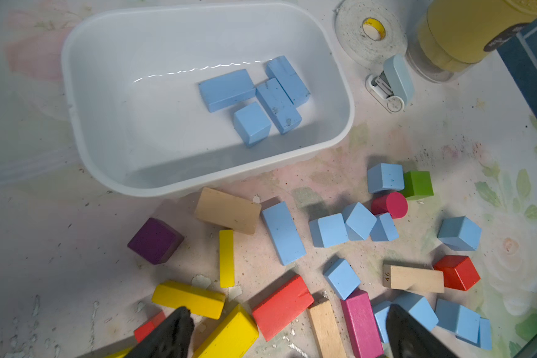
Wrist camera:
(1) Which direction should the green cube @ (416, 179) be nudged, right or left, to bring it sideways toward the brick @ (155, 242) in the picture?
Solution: Left
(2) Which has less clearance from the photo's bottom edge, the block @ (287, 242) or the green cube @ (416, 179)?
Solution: The block
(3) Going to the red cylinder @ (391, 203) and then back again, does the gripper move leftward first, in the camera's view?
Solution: No
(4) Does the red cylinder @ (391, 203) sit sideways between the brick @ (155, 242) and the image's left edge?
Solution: No
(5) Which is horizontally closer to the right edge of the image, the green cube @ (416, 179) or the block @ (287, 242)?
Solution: The green cube
